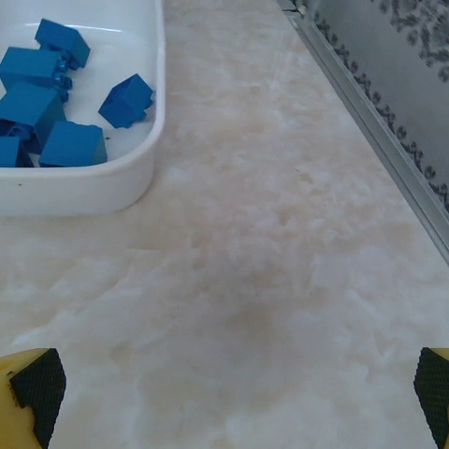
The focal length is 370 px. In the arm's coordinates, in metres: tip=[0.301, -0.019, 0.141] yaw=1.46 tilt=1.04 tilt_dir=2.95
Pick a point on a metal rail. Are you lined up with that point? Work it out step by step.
Metal rail: pixel (408, 179)
Where the gripper would land if lowered straight down: (207, 422)
Gap right in the picture ≈ 0.190 m
Gap up in the picture ≈ 0.216 m
Picture right, in the arm's axes = (cos(yaw), sin(yaw)) = (cos(1.46), sin(1.46)) = (0.111, 0.994)
Picture up, in the arm's axes = (-sin(yaw), cos(yaw)) = (-0.994, 0.111)
Move = gap right * picture right + gap up * picture up = 0.190 * (0.111, 0.994) + 0.216 * (-0.994, 0.111) = (-0.194, 0.213) m
Goal = tip + move = (0.301, -0.019) + (-0.194, 0.213) = (0.107, 0.194) m
Distance to move = sqrt((-0.194)^2 + 0.213^2) = 0.288 m
Lined up (within 0.02 m)? 0.288 >= 0.02, so no
